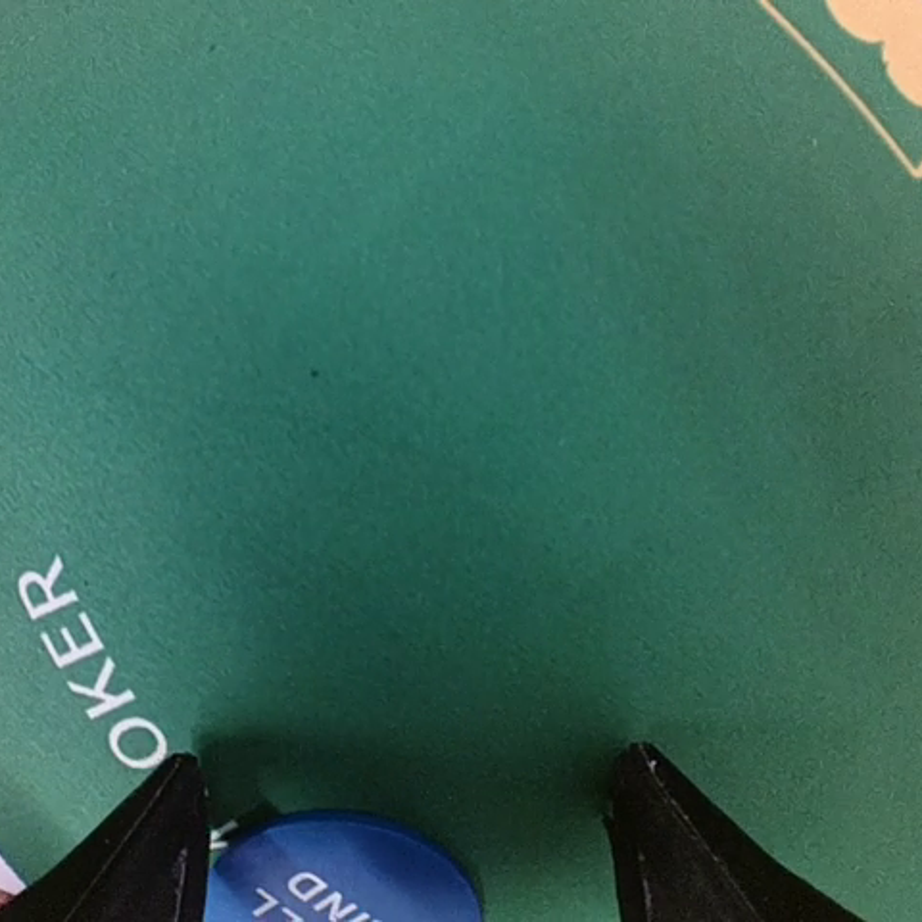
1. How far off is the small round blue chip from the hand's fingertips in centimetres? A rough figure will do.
about 2 cm
